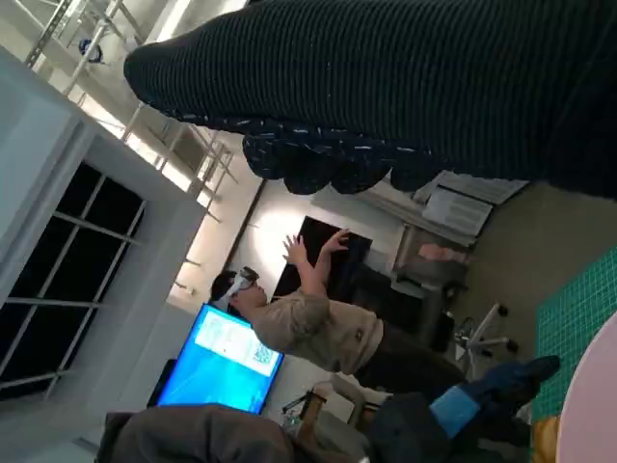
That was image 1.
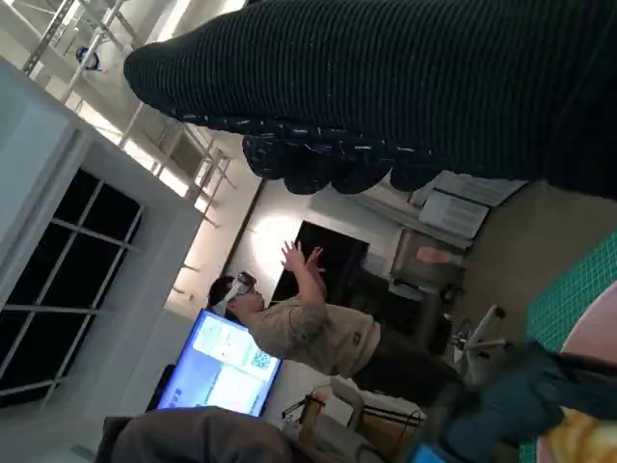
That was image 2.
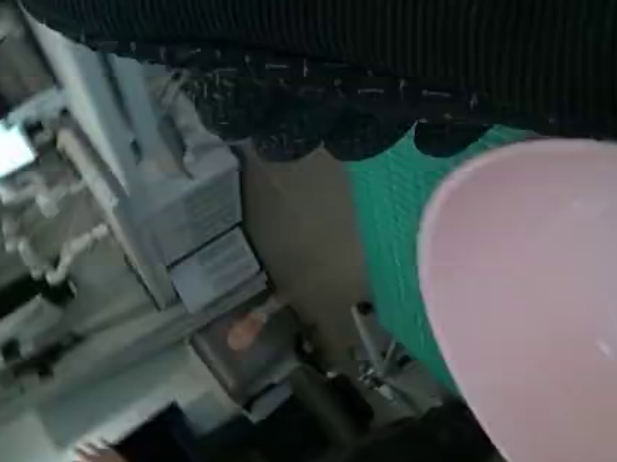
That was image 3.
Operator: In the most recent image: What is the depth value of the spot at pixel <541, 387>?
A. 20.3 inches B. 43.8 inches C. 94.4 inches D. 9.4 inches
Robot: D
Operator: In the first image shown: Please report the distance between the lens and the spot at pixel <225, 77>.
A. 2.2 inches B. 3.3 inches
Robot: B
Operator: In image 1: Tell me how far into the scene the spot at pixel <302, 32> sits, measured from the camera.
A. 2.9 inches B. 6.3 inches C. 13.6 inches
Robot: A
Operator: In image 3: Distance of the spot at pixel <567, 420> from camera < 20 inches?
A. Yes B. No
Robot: A
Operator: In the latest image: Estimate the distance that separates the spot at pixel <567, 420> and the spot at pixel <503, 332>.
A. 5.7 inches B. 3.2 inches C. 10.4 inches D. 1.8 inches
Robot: D
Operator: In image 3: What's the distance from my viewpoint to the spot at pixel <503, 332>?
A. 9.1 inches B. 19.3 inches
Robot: A
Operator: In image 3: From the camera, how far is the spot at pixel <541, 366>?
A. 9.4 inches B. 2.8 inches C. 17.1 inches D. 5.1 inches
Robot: A
